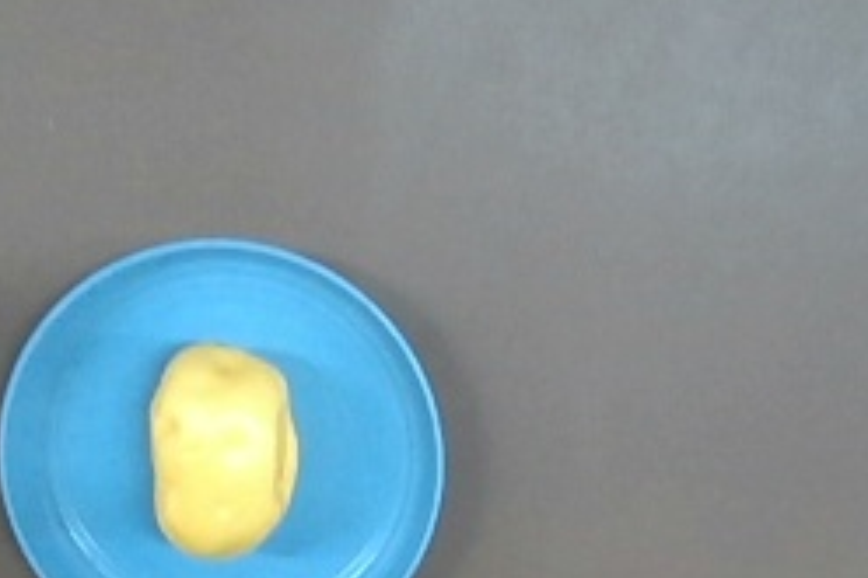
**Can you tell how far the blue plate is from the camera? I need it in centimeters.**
The depth is 62.8 centimeters.

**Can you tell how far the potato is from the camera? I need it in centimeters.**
The depth is 57.2 centimeters.

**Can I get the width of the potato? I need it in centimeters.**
6.3 centimeters

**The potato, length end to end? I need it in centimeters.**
Maybe 9.1 centimeters.

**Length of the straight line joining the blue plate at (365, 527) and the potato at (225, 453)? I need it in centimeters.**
~8.6 centimeters

